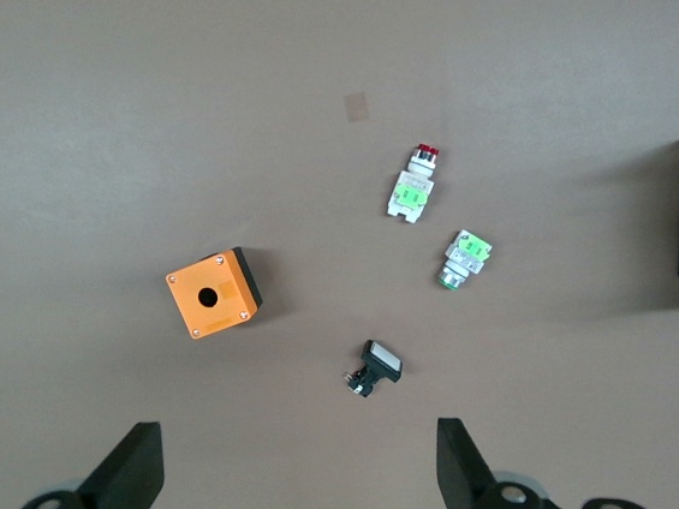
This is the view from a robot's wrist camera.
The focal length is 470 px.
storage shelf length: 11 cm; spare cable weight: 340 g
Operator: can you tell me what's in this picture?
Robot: a box with a round hole and a few small switch-like parts lie spread out on a plain grey-brown surface, with two dark gripper fingers at the bottom edge.
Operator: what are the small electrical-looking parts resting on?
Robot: they're lying on a plain grey-brown surface.
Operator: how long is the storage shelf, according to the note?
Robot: 11 cm
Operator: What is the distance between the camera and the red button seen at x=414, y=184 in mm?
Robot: 501mm.
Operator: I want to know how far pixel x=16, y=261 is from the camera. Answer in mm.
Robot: 569mm.
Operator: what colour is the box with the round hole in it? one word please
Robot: orange
